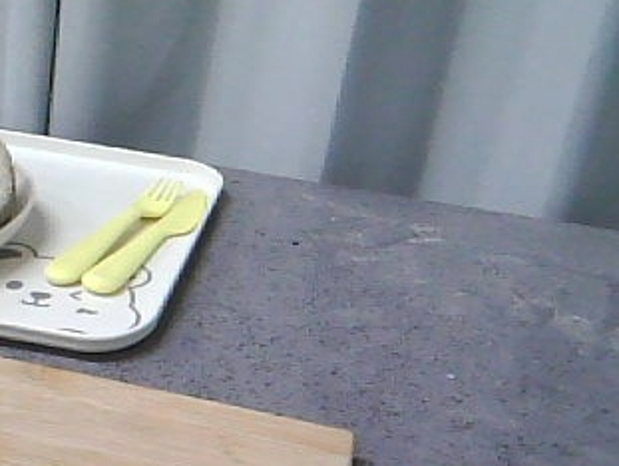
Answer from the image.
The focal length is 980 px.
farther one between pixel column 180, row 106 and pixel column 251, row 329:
pixel column 180, row 106
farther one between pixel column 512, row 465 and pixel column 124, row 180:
pixel column 124, row 180
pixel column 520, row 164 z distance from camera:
0.76m
